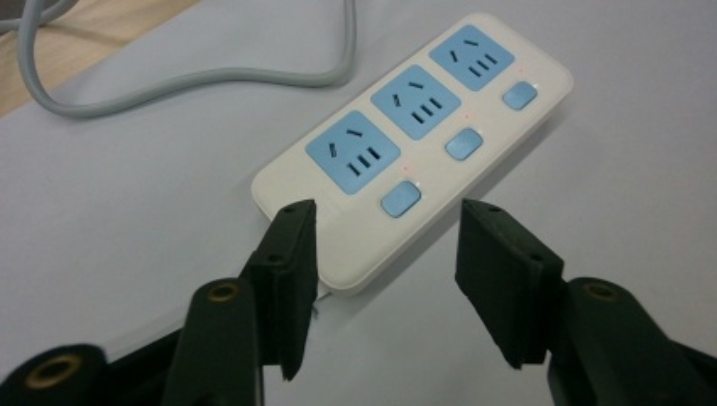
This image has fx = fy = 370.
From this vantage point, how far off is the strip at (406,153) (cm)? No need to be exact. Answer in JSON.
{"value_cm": 17}
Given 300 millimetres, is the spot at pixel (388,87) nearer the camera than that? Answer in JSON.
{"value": true}
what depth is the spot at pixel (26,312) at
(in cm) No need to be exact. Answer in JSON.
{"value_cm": 18}
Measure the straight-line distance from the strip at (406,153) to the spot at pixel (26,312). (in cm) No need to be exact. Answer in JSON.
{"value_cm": 20}
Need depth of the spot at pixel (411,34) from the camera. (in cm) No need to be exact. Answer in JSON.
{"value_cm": 24}
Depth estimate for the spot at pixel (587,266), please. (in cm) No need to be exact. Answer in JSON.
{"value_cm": 19}
